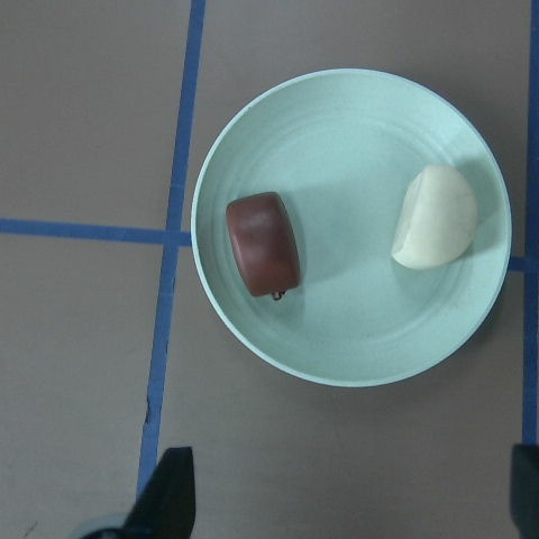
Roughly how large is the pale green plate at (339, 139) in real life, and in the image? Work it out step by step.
Real size ≈ 19.7 cm
Edges: (191, 227), (510, 227)
Size in pixels = 510 - 191 = 319 px
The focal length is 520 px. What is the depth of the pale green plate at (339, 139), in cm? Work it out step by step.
Depth = focal length · real size / size in pixels = 520 · 19.7 / 319 = 32.1 cm
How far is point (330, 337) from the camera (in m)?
0.33
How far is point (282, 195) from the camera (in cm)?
34.3
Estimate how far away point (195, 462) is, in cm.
32.7
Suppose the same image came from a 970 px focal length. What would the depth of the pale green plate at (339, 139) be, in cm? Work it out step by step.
Depth = focal length · real size / size in pixels = 970 · 19.7 / 319 = 59.9 cm
